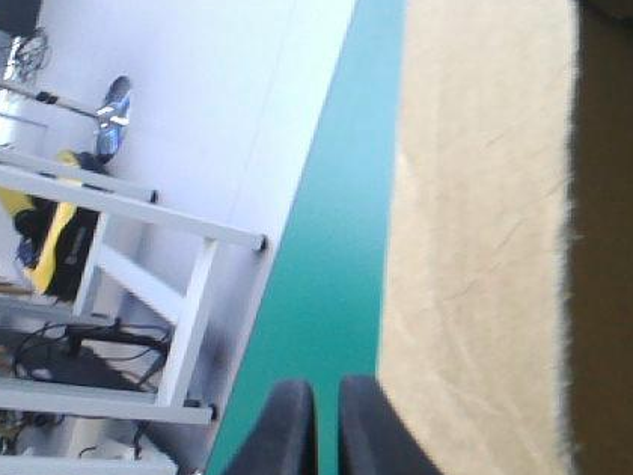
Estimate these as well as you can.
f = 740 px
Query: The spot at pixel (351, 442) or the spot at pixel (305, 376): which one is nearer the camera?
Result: the spot at pixel (351, 442)
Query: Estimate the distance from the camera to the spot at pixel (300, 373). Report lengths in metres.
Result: 0.59 m
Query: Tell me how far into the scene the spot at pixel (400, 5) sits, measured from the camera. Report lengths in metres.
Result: 0.60 m
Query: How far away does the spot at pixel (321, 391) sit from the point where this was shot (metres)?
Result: 0.57 m
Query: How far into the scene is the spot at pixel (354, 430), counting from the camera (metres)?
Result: 0.10 m
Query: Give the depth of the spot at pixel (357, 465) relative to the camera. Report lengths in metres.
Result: 0.09 m
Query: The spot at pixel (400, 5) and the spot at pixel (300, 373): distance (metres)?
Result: 0.30 m
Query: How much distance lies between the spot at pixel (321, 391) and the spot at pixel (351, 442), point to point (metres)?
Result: 0.48 m
